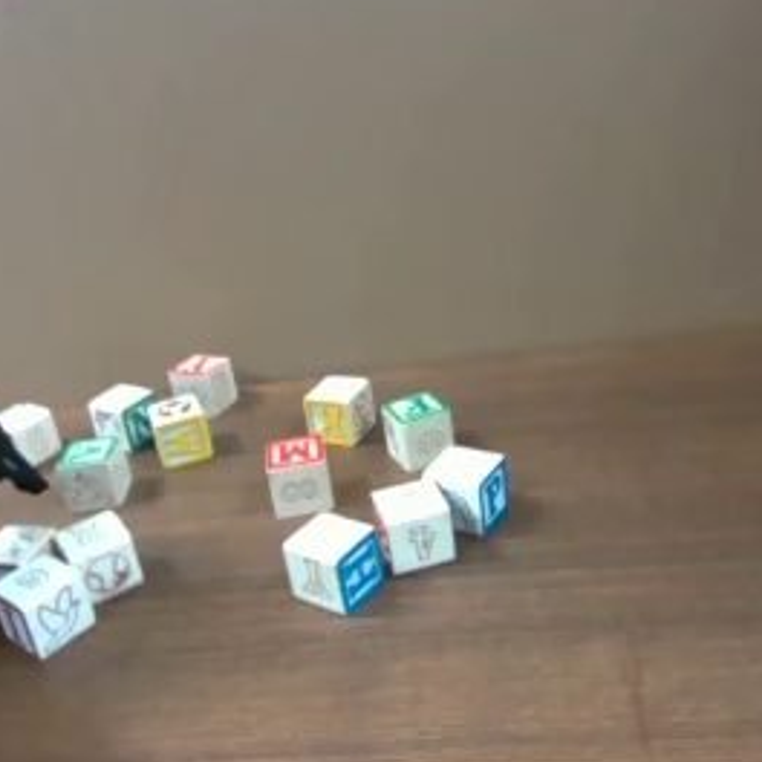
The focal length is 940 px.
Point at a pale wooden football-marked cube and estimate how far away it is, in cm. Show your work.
Pixel: (38, 596)
Endpoints: (4, 631), (83, 578)
Apparent size = sqrt((83 - 4)^2 + (631 - 578)^2) = 95 px
True size: about 4.1 cm
Distance from the camera = focal length * true size / apparent size = 940 * 4.1 / 95 = 40.6 cm
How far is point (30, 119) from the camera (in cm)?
57.6
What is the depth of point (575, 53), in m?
0.55
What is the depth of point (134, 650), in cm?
40.5
